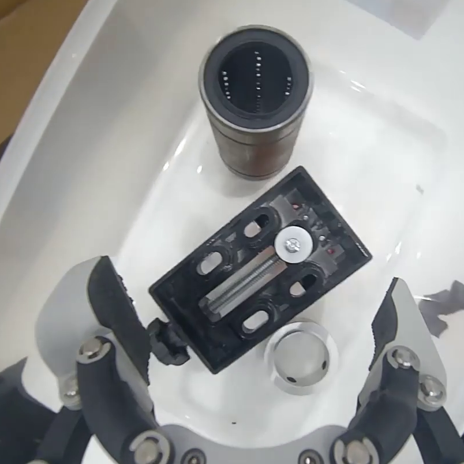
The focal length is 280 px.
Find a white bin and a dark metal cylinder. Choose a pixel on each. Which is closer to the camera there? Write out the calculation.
White bin: at (410, 125), depth: about 19.1 cm
Dark metal cylinder: at (255, 78), depth: about 12.8 cm
Compare the depths: 12.8 < 19.1
Closer to the camera: dark metal cylinder
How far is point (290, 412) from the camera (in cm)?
19.7
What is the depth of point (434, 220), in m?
0.193
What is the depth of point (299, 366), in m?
0.195
